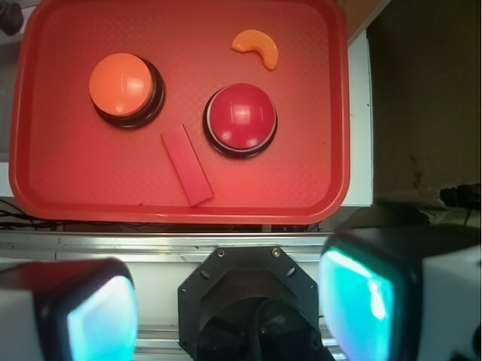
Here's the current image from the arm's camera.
the red button at (x=241, y=118), width
Report lengths in inches.
3.0 inches
From the camera's point of view, is the orange button at (x=123, y=85) or the red tray farther away?
the red tray
How wide does the hand have to open to take the red block (inches)?
1.1 inches
How distant is the red block at (x=186, y=165) from the orange crescent at (x=257, y=45) (inches)?
6.4 inches
